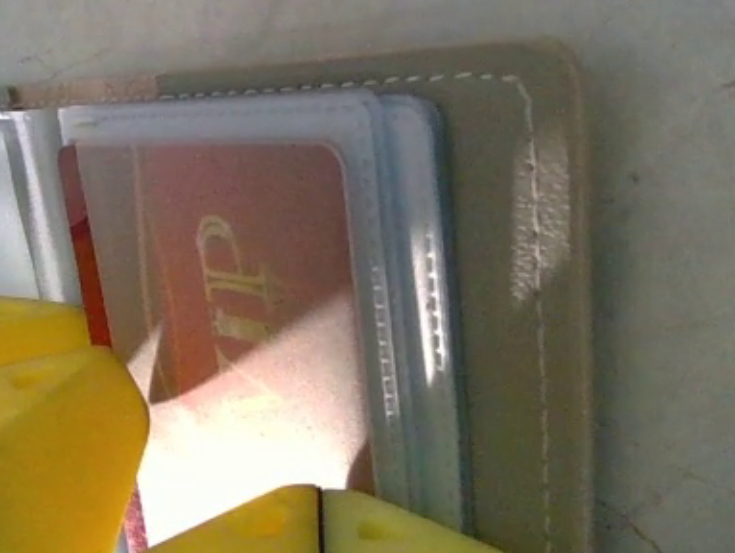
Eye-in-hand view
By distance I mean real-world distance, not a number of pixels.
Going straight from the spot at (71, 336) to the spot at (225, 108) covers 52 mm.
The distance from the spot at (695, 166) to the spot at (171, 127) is 60 mm.
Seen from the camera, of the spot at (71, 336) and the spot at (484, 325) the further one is the spot at (71, 336).
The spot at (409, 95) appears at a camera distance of 79 mm.
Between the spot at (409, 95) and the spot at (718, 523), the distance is 53 mm.
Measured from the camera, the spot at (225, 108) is 88 mm away.
